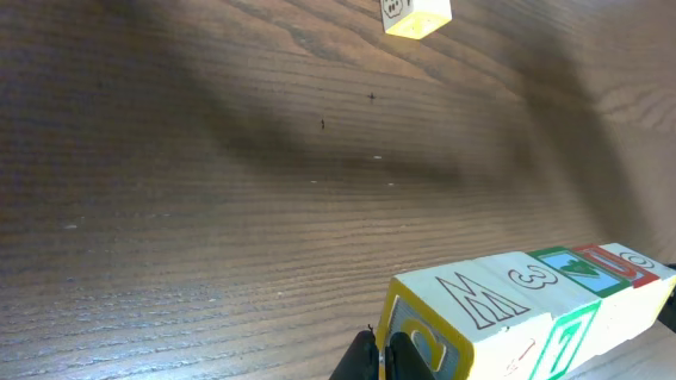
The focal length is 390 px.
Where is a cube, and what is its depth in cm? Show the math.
Position in the image: (411, 17)
Endpoints: (383, 19), (451, 19)
Size in the image = 451 - 383 = 68 px
Real size ≈ 4.1 cm
Distance from the camera = focal length · real size / size in the image = 390 · 4.1 / 68 = 23.5 cm
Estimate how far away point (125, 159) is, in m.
0.15
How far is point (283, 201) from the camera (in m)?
0.19
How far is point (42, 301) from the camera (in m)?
0.13
